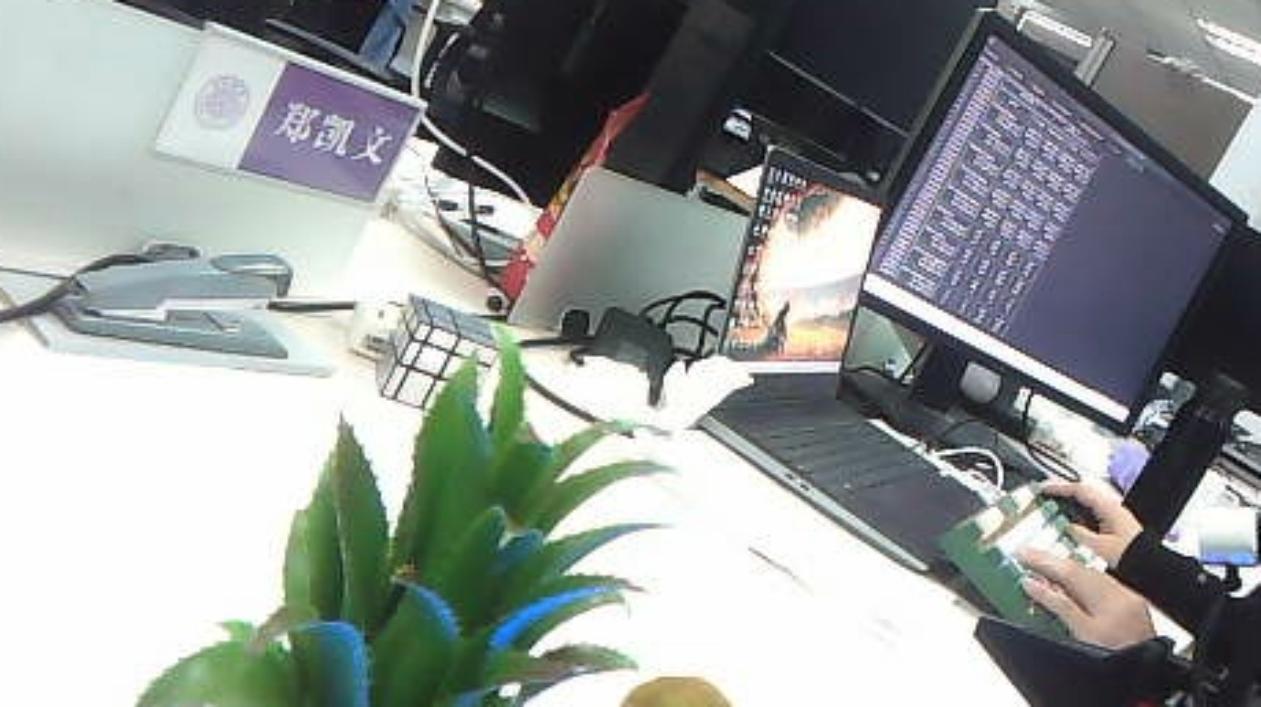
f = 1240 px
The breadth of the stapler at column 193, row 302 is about 4.9cm.
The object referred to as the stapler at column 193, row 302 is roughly 10.9cm long.
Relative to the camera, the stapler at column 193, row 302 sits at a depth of 72.8cm.
